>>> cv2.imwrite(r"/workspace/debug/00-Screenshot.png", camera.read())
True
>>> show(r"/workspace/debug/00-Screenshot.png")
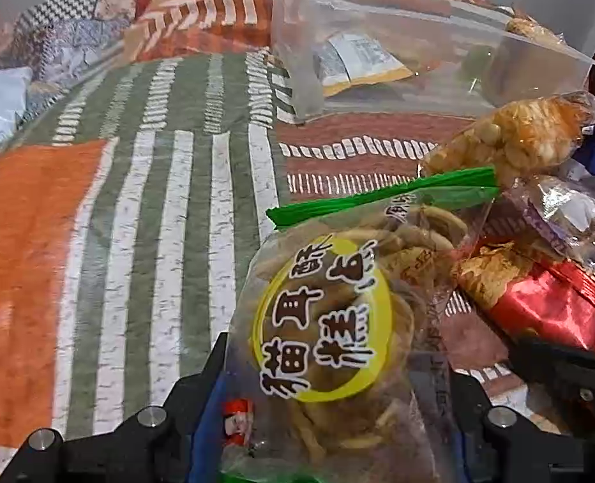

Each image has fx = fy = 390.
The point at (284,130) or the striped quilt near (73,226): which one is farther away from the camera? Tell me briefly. The point at (284,130) is further away.
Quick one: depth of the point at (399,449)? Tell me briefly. 6.9 centimeters, roughly.
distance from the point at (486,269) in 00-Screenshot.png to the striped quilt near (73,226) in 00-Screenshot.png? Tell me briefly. Around 18.9 centimeters.
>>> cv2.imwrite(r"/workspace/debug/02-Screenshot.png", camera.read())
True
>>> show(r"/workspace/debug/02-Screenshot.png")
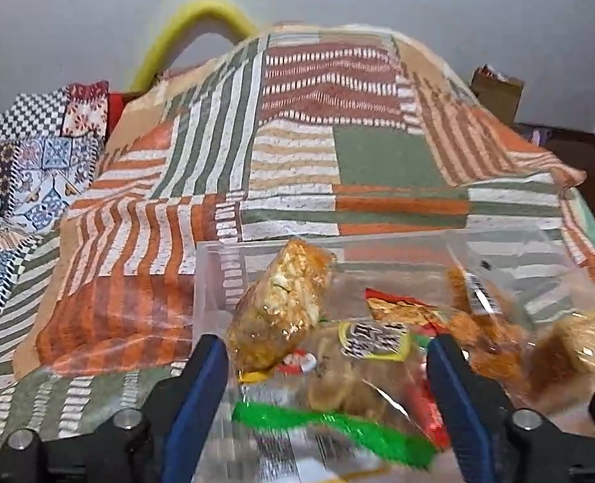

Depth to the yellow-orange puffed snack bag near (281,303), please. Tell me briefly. 18.1 centimeters or so.
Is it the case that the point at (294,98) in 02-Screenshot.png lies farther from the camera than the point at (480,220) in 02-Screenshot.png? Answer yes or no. yes
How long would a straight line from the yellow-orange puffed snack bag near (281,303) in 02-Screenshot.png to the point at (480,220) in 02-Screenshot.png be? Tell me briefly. roughly 22.5 centimeters
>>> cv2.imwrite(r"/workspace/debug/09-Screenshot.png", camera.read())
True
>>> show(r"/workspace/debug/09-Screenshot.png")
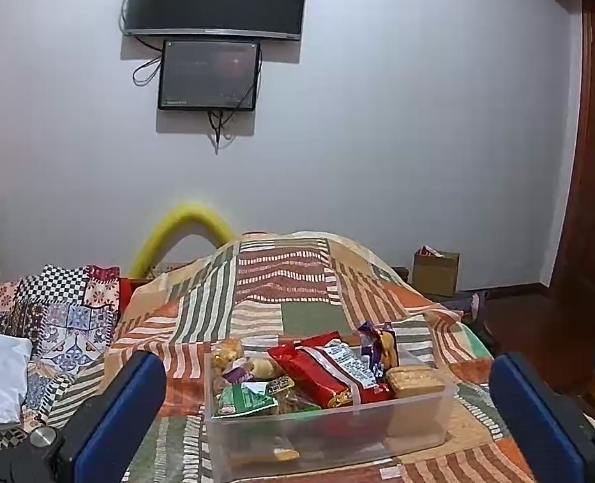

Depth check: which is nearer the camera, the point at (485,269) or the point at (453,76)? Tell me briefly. That's the point at (453,76).
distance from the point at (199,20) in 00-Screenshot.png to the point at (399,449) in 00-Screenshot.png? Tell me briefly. It's about 44.6 centimeters.
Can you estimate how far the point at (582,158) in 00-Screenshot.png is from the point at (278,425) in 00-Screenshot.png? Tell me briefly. Approximately 21.7 centimeters.
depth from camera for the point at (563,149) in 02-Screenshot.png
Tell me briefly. It's 172.7 centimeters away.
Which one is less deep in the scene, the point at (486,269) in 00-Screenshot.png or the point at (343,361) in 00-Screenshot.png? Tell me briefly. That would be the point at (343,361) in 00-Screenshot.png.
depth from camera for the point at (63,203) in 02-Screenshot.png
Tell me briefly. Roughly 67.7 centimeters from the viewpoint.
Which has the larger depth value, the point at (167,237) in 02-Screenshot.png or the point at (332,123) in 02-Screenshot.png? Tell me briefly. The more distant is the point at (332,123) in 02-Screenshot.png.
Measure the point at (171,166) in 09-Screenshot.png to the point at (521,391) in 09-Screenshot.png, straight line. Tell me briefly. About 164.0 centimeters.
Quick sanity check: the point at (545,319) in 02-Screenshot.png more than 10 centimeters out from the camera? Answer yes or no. yes
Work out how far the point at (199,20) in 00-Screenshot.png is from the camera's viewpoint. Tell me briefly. I'd estimate 38.1 centimeters.
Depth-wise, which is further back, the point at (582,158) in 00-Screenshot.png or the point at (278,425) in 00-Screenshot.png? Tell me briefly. The point at (582,158) in 00-Screenshot.png is further.
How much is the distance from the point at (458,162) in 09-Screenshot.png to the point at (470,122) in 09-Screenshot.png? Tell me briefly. 22.3 centimeters
